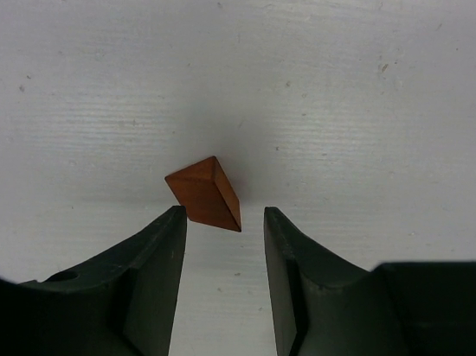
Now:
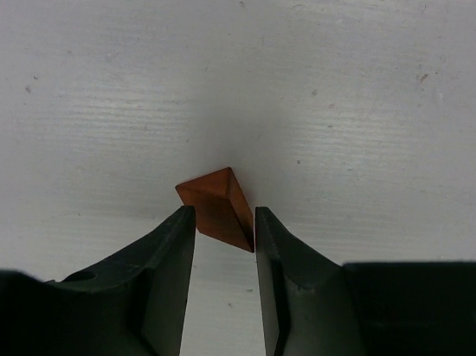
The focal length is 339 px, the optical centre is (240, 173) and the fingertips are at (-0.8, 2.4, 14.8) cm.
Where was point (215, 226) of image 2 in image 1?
[203, 211]
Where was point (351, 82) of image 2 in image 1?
[321, 73]
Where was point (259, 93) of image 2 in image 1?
[238, 86]
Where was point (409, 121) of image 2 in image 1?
[375, 107]
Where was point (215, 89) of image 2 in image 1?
[197, 83]
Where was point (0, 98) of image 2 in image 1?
out of view
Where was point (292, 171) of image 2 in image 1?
[272, 157]
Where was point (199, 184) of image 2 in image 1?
[187, 173]
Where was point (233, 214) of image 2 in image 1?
[220, 198]
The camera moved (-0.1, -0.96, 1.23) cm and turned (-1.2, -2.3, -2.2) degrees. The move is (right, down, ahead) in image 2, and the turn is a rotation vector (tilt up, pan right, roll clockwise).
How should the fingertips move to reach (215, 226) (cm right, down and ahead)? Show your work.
Same point in image 1: (203, 211)
Lens distortion: small
With the camera's turn undone = (203, 211) rotated by (1.2, 2.3, 2.2) degrees = (215, 203)
Shift in y = 203 - 226 = -23 px
Pixels from centre = 203 - 173 = 30 px
Depth = (focal length × move down - pixels from centre × move ahead) / shift = (339 × (-0.96) - 30 × 1.23) / (-23) = (-325.44 - 36.9) / (-23) = -362.34 / (-23) = 15.8 cm
Right of the camera = (x - centre x) × depth / focal length = (215 - 240) × 15.8 / 339 = -1.2 cm
Down from the camera = (y - centre y) × depth / focal length = (226 - 173) × 15.8 / 339 = 2.5 cm
Offset = (right, down, depth) - fingertips = (-1.2, 2.5, 15.8) - (-0.8, 2.4, 14.8) = (-0.4, 0.1, 1.0) cm
Would closing now pinch that exact spot? maybe
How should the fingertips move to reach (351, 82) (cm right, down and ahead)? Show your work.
Same point in image 1: (321, 73)
Lens distortion: small
With the camera's turn undone = (321, 73) rotated by (1.2, 2.3, 2.2) degrees = (340, 68)
Shift in y = 68 - 82 = -14 px
Pixels from centre = 68 - 173 = -105 px
Depth = (focal length × move down - pixels from centre × move ahead) / shift = (339 × (-0.96) - (-105) × 1.23) / (-14) = (-325.44 - (-129.15)) / (-14) = -196.29 / (-14) = 14.0 cm
Right of the camera = (x - centre x) × depth / focal length = (351 - 240) × 14.0 / 339 = 4.6 cm
Down from the camera = (y - centre y) × depth / focal length = (82 - 173) × 14.0 / 339 = -3.8 cm
Offset = (right, down, depth) - fingertips = (4.6, -3.8, 14.0) - (-0.8, 2.4, 14.8) = (5.4, -6.2, -0.8) cm
Would closing now pinch that exact spot? no
